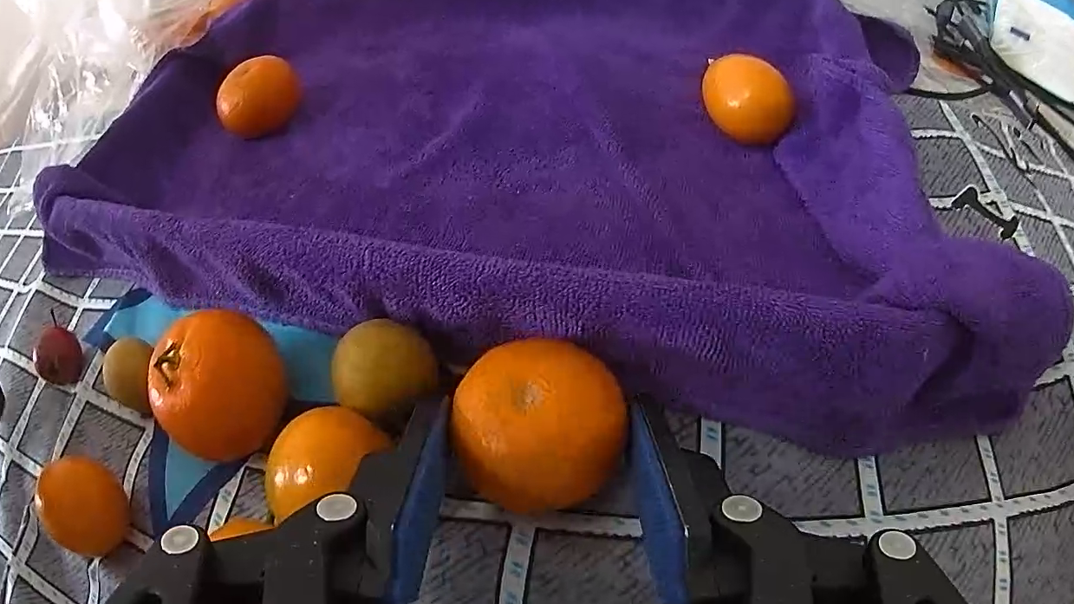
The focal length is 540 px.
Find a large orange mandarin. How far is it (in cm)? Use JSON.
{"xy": [539, 423], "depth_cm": 10.0}
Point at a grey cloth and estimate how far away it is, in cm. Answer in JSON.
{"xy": [926, 478], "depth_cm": 10.4}
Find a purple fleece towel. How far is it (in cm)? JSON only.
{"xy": [529, 176], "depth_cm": 18.0}
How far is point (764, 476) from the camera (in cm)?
11.4
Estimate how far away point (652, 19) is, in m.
0.24
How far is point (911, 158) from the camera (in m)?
0.13
